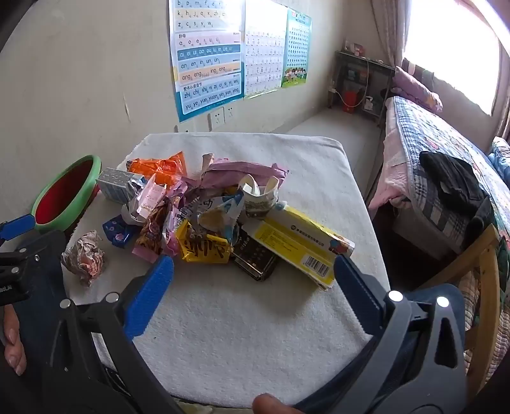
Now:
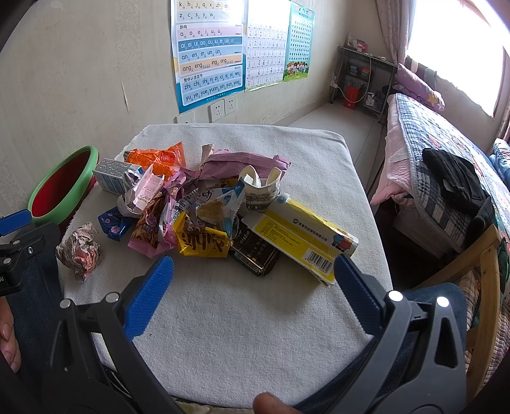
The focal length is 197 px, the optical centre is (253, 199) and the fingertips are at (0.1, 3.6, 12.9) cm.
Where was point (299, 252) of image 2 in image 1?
[297, 257]
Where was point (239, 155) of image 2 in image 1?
[238, 164]
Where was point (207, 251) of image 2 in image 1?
[209, 257]
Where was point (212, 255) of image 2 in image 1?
[214, 261]
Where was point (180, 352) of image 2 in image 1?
[184, 354]
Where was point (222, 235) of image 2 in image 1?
[223, 241]
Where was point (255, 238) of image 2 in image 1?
[254, 244]
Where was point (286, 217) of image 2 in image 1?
[284, 224]
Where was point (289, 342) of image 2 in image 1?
[289, 344]
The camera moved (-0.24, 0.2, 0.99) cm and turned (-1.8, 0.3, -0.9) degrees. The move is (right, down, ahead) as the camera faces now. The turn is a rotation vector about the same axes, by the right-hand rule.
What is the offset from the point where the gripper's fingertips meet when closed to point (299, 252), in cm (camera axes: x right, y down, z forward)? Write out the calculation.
Match in image 1: (297, 257)
Lens distortion: small
With the camera's turn undone = (297, 257) rotated by (1.8, -0.3, 0.9) degrees = (295, 251)
Shift in x = 295 − 299 = -4 px, too small to triangulate
Estimated depth ≈ 21.2 cm
Right of the camera ≈ 5.1 cm
Down from the camera ≈ 6.0 cm
From the fingertips = (right, down, depth) − fingertips = (5.1, 6.0, 21.2) − (0.1, 3.6, 12.9) = (5.0, 2.4, 8.3) cm
Is that point where the fingertips would close? no
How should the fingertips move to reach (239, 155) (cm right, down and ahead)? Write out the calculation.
Match in image 1: (238, 164)
Lens distortion: small
With the camera's turn undone = (238, 164) rotated by (1.8, -0.3, 0.9) degrees = (237, 157)
Shift in x = 237 − 239 = -2 px, too small to triangulate
Estimated depth ≈ 27.0 cm
Right of the camera ≈ -2.0 cm
Down from the camera ≈ -6.2 cm
From the fingertips = (right, down, depth) − fingertips = (-2.0, -6.2, 27.0) − (0.1, 3.6, 12.9) = (-2.1, -9.8, 14.1) cm
Is that point where the fingertips would close? no
